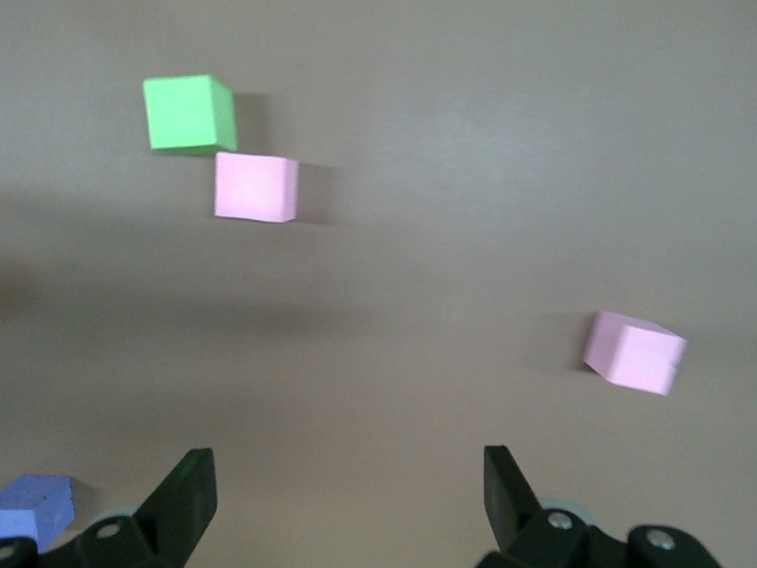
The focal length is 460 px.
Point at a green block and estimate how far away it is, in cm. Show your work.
Pixel: (191, 109)
Endpoints: (147, 119), (233, 111)
Size in the image = √((233 − 147)² + (119 − 111)²) = 86 px
Actual size ≈ 7.9 cm
Distance = focal length × actual size / size in the image = 460 × 7.9 / 86 = 42.3 cm
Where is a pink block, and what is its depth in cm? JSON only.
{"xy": [632, 352], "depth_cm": 45.1}
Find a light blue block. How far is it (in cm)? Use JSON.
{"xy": [38, 502], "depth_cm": 50.4}
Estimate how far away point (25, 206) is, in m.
0.485
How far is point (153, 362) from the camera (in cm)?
51.9
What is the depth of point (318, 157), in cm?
47.2
